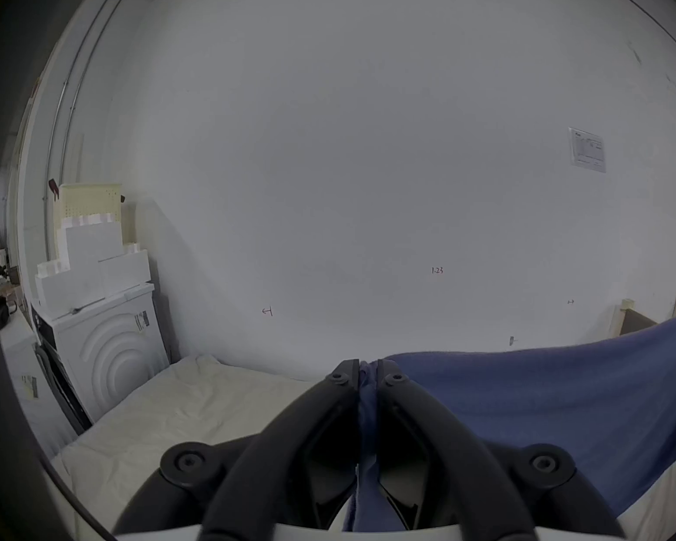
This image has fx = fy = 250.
Give me the range from the camera to the surface at column 245, row 249.
93.5 centimetres
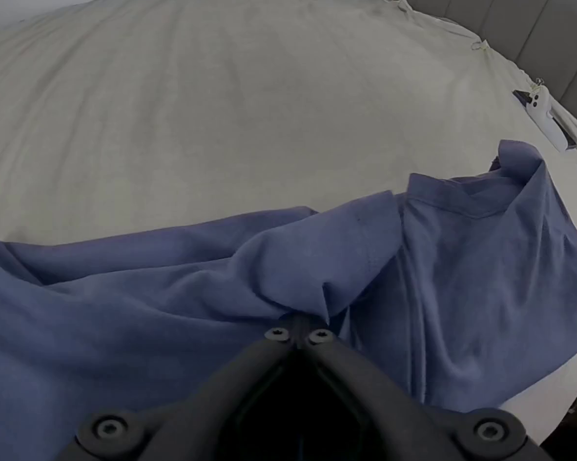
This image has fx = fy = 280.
Give me the range from the camera to the surface at column 417, row 236.
14.2 centimetres
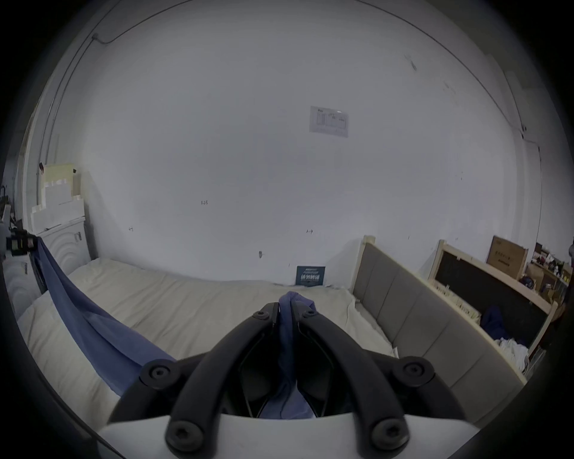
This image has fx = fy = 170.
Give me the range from the camera to the surface at column 213, row 193.
87.1 centimetres
